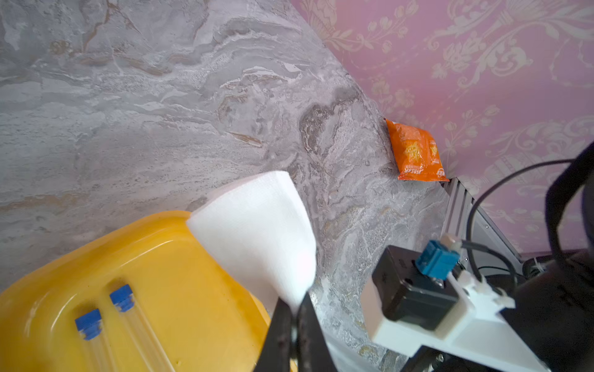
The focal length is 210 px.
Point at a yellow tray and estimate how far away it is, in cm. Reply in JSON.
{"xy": [209, 321], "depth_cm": 22.5}
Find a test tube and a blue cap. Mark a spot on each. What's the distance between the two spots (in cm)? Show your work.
Test tube: at (89, 323), depth ≈ 18.1 cm
Blue cap: at (120, 296), depth ≈ 19.3 cm
Offset in the image plane ≈ 2.3 cm
Depth offset = 19.3 − 18.1 = 1.2 cm
Total distance = √(offset in the image plane² + depth offset²) = √(2.3² + 1.2²) = 2.6 cm
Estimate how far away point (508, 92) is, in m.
0.408
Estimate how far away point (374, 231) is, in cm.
37.3
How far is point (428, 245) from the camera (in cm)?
11.1
